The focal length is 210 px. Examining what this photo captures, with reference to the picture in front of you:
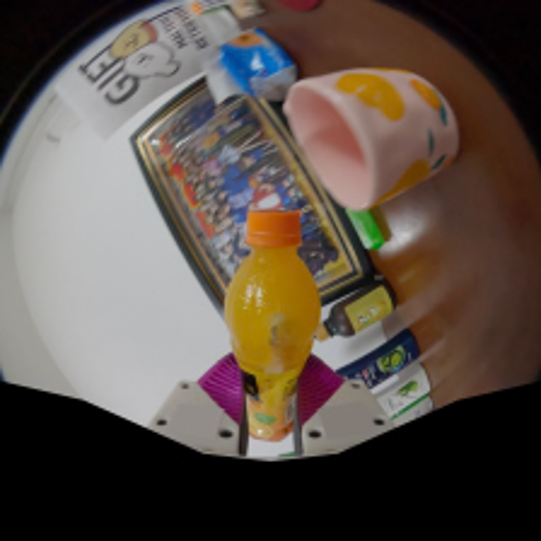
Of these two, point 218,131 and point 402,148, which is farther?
point 218,131

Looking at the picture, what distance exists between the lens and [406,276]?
0.921 ft

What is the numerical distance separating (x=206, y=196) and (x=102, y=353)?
0.82 metres

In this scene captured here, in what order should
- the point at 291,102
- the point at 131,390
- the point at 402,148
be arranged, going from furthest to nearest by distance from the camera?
the point at 131,390 > the point at 291,102 > the point at 402,148

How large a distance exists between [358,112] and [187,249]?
43.9cm

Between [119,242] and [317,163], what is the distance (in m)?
0.61

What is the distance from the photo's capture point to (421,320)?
0.28m

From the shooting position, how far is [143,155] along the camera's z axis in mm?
392

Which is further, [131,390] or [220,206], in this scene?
[131,390]

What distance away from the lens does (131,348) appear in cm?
60.0

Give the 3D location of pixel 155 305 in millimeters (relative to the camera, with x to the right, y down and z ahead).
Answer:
(-340, 106, 547)

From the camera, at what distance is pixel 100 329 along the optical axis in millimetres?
597

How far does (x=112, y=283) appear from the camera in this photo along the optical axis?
0.54 m

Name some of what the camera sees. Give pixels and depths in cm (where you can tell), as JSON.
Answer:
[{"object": "orange drink bottle", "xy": [271, 315]}, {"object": "pink cup", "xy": [380, 131], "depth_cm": 6.8}, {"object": "white round table", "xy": [85, 266]}]

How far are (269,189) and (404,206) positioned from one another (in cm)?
26.8

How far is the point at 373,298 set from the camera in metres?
0.36

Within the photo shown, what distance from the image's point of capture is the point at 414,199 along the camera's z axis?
0.17 metres

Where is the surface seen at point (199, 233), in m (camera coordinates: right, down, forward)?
(-0.164, -0.082, 0.454)
